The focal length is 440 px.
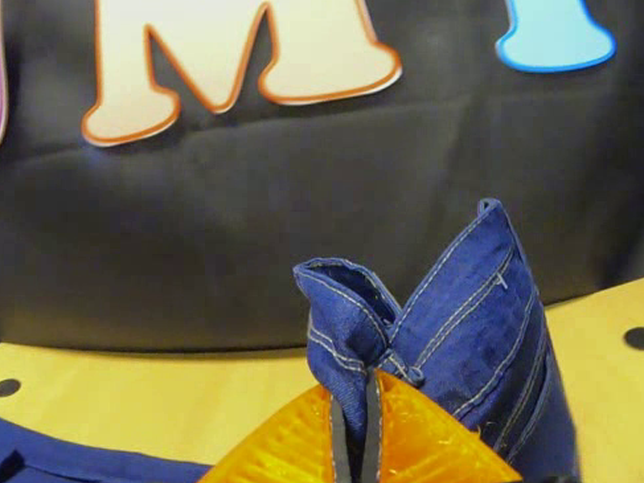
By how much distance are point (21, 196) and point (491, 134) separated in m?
0.660

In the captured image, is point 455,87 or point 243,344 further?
point 243,344

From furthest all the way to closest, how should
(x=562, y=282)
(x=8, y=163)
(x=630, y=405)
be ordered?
(x=562, y=282) > (x=8, y=163) > (x=630, y=405)

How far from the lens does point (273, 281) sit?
1.868ft

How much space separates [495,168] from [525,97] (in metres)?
0.113

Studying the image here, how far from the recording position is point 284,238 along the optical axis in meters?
0.543

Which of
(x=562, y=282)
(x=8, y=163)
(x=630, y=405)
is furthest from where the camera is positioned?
(x=562, y=282)

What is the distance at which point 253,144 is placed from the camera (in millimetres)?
487

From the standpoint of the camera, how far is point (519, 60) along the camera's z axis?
44.2cm

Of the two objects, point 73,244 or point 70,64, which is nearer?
point 70,64

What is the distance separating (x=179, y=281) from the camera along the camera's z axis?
0.566 meters

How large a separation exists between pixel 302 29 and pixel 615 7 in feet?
1.486

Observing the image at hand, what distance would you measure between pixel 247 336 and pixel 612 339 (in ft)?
1.741

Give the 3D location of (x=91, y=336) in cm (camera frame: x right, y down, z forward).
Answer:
(-38.0, 18.9, 61.2)

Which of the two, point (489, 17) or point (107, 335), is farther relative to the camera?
point (107, 335)

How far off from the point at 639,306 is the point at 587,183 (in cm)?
25.9

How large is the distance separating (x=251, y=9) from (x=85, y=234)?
0.406 meters

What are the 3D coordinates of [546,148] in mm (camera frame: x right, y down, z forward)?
(294, -131, 484)

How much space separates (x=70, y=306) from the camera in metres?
0.586

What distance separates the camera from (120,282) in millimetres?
567

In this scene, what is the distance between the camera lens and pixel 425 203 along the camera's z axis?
517 mm

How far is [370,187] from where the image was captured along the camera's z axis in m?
0.510

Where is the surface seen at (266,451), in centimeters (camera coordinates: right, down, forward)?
(-1.5, 6.0, 9.4)
